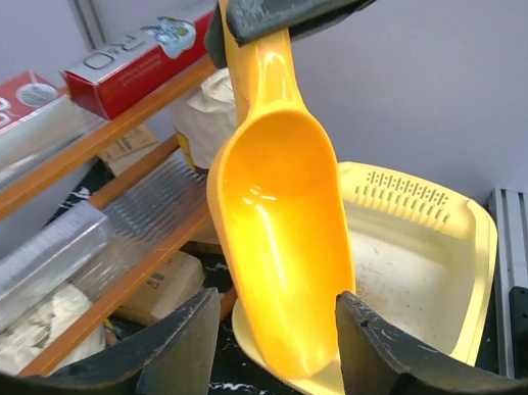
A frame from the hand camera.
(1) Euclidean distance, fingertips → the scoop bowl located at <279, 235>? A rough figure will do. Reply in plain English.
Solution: 2 in, roughly.
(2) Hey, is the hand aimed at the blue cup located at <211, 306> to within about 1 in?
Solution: I don't see any blue cup in this image.
